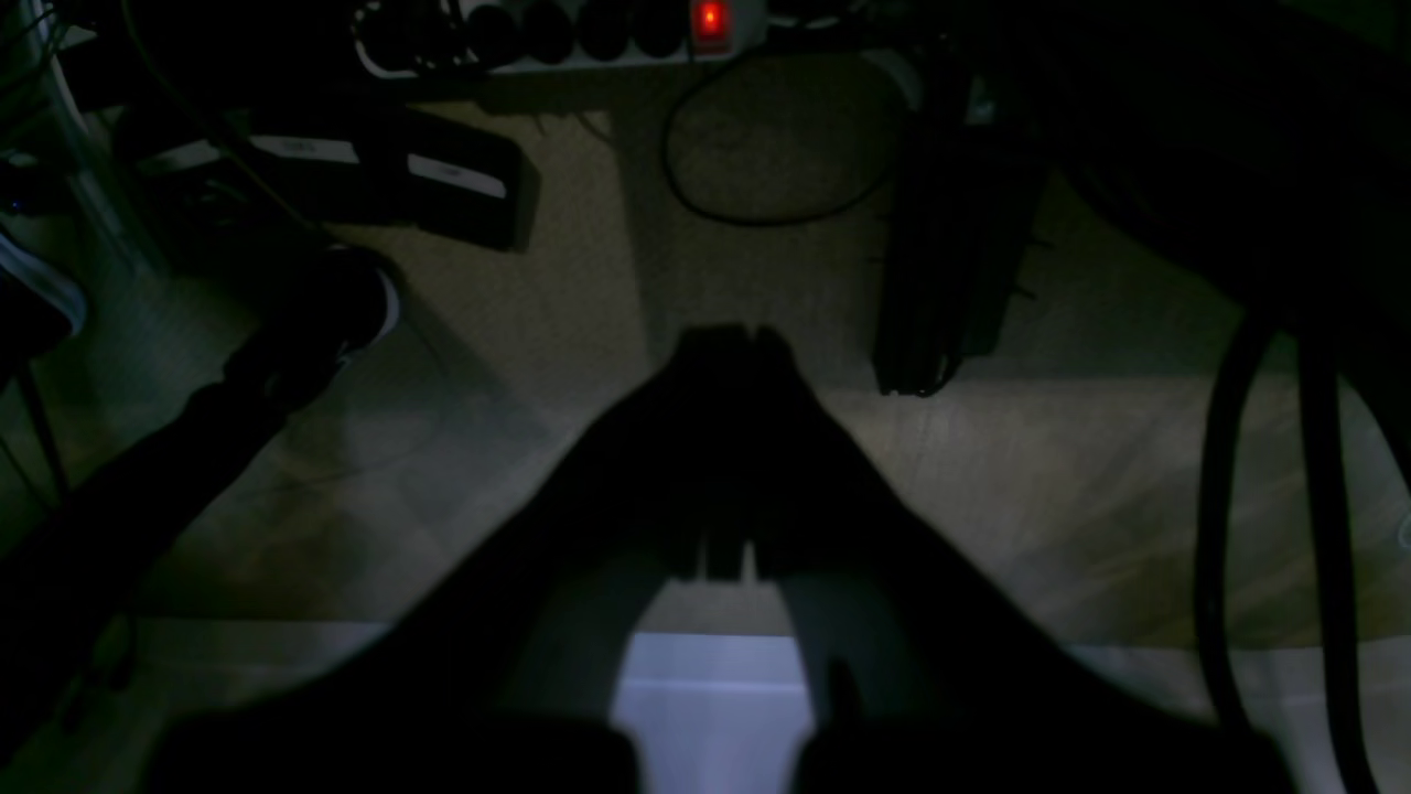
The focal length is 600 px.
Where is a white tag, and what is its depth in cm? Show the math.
Pixel: (423, 167)
Opposite edges: (408, 162), (506, 190)
Span in pixels = √((506 − 408)² + (190 − 162)²) = 102 px
Real span ≈ 10.4 cm
Distance = focal length × real span / span in pixels = 600 × 10.4 / 102 = 61.2 cm
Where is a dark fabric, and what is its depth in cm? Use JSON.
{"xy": [75, 566], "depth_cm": 46.6}
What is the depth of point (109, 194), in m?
0.62
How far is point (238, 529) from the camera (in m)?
1.08
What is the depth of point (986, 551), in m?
0.95
